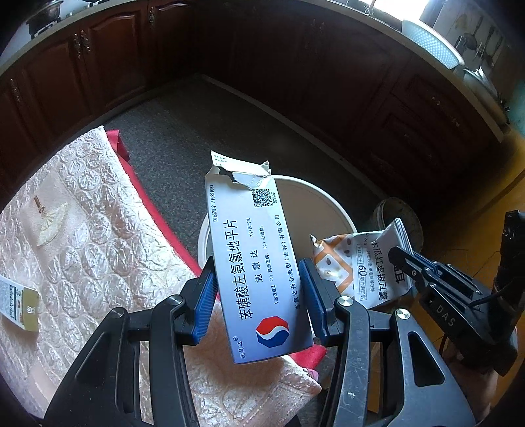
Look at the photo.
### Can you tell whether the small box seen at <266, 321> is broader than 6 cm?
No

